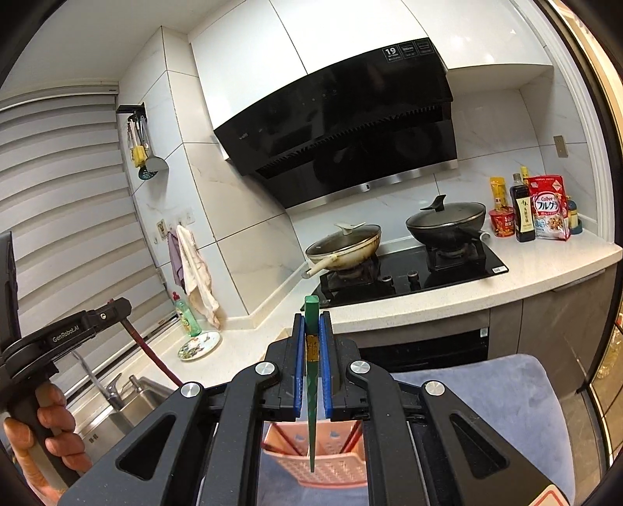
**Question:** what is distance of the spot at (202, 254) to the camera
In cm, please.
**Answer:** 85.2

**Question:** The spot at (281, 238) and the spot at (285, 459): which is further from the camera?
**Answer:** spot at (281, 238)

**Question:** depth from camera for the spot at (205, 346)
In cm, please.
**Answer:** 84.3

